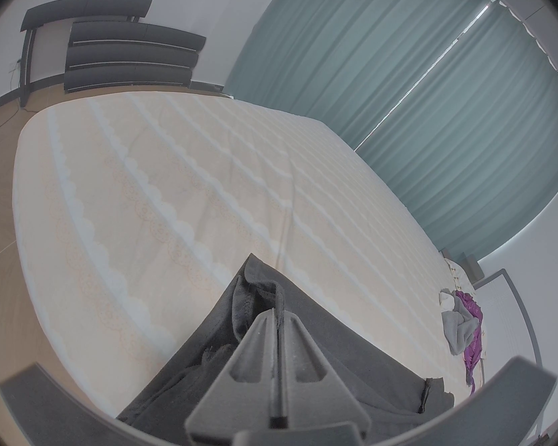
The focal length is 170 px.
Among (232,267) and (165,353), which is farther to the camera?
(232,267)

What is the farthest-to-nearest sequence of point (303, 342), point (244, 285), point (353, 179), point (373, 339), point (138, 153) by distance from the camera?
point (353, 179)
point (373, 339)
point (138, 153)
point (244, 285)
point (303, 342)

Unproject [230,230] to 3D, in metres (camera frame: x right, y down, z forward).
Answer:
(-0.055, 0.008, 0.192)

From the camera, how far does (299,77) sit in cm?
138.6

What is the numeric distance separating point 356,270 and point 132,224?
0.32m

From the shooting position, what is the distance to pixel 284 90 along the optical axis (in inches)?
59.24

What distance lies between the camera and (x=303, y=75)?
1355 millimetres

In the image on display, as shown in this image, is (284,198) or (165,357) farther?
(284,198)

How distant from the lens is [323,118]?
143.9 cm

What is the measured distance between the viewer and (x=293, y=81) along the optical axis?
4.677 ft

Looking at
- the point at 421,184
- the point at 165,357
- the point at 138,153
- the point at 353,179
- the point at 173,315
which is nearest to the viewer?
the point at 165,357

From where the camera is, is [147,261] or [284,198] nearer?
[147,261]

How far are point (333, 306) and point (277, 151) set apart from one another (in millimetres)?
339

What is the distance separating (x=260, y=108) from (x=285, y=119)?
0.12 metres

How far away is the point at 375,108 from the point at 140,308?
175.8 cm

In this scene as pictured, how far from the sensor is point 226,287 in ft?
0.50

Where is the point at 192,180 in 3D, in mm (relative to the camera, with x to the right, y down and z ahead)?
(-110, -55, 203)

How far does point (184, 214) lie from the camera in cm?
17.0

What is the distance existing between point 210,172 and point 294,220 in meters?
0.14

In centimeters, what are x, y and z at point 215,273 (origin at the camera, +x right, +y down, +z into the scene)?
(-6.0, 4.8, 15.3)

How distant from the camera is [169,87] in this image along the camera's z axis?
1.40 meters

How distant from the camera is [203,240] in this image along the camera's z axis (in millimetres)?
165

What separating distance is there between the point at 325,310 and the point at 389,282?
9.08 inches
